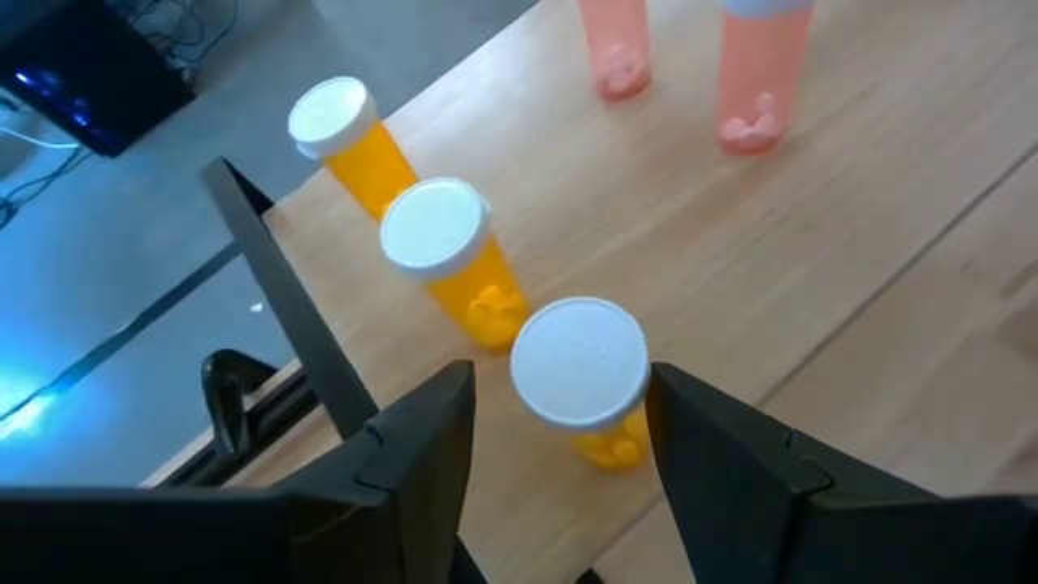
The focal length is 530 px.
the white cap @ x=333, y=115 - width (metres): 0.026
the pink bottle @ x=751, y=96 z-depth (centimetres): 16.9
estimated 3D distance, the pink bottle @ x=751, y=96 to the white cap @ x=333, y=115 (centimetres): 13.1
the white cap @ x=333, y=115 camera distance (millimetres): 155
